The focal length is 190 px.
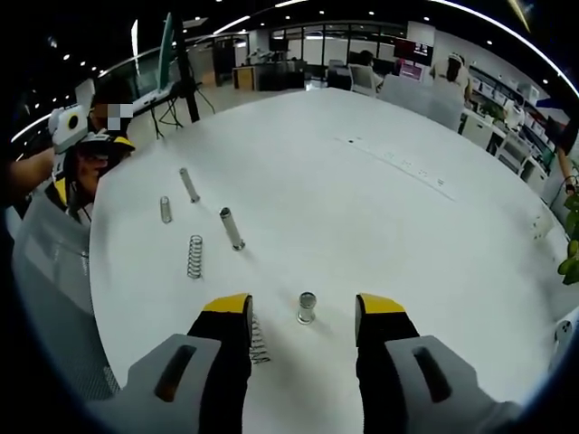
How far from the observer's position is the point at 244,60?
169.44 inches

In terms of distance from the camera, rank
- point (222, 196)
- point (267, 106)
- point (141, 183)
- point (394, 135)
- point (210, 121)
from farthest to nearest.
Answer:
point (267, 106)
point (210, 121)
point (394, 135)
point (141, 183)
point (222, 196)

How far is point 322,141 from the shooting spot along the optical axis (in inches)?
15.73

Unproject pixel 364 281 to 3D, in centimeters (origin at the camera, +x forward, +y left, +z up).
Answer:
(18.3, -7.0, -7.0)

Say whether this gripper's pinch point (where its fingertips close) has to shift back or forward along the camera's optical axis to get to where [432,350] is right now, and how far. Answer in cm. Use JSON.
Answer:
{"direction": "back", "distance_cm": 8.1}

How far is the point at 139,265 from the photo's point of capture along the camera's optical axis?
0.609 ft

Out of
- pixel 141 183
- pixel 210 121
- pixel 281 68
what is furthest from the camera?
pixel 281 68

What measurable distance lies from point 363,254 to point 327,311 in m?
0.078

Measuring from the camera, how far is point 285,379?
118 millimetres

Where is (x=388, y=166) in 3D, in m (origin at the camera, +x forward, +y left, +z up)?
(0.334, -0.177, 0.092)

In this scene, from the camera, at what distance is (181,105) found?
3408mm

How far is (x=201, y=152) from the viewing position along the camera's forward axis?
1.253ft

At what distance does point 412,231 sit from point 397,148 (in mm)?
257

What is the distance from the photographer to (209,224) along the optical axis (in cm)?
23.7

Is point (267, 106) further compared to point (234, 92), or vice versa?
point (234, 92)

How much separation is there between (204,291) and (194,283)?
0.017 m

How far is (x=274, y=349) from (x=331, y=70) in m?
5.396

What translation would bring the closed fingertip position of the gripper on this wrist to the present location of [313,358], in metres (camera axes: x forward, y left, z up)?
(0.006, -0.010, -0.063)

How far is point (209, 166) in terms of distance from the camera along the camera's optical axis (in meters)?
0.335

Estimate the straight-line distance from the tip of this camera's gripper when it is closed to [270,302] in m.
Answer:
0.058

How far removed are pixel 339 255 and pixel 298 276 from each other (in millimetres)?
52

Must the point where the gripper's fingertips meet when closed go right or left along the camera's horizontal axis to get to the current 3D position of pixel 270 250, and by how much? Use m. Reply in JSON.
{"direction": "left", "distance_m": 0.034}

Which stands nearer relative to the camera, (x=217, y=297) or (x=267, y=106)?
(x=217, y=297)

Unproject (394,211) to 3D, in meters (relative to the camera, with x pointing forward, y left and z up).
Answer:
(0.253, -0.141, 0.004)

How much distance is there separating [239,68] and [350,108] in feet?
17.415

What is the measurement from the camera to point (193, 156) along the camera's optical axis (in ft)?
1.216

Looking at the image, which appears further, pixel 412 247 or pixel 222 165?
pixel 222 165
